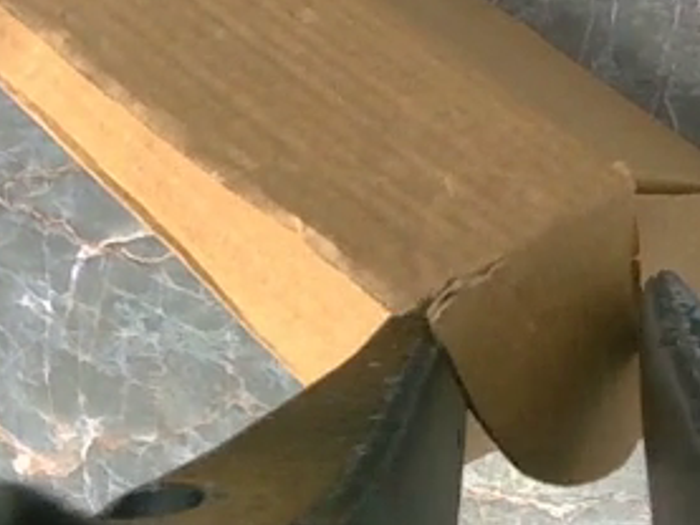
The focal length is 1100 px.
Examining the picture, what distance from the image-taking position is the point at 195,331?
308mm

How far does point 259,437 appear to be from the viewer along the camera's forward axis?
0.09 m

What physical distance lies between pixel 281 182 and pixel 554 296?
3.7 centimetres

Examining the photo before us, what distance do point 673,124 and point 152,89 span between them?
0.420 ft

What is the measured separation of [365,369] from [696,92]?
0.487ft

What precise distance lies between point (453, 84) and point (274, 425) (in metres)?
0.08

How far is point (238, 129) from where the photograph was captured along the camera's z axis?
144 millimetres

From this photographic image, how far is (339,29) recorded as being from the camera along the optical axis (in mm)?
163

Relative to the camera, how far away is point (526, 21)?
0.25 metres

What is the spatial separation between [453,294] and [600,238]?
0.086 feet

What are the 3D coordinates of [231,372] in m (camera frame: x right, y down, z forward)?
(-0.029, 0.028, 0.302)

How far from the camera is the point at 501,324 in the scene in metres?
0.13

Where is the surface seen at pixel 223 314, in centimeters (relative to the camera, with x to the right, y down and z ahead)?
(-3.1, 1.3, 30.3)

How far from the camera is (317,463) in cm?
8.7

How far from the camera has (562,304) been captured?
0.14 meters

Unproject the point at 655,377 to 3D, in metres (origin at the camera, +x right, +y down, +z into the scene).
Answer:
(0.032, 0.012, 0.112)

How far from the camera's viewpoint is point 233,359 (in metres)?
0.30

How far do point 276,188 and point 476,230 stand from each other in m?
0.03
